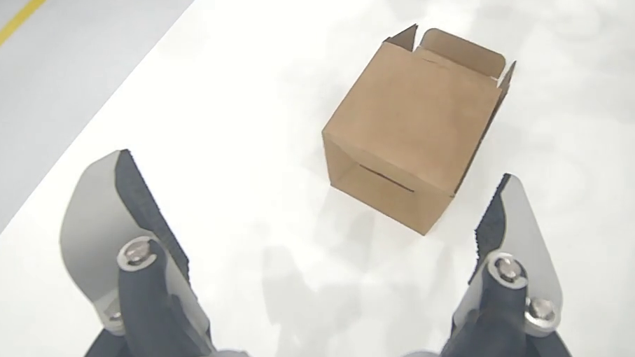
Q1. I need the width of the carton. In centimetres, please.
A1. 8.1

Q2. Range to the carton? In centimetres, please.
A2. 18.9

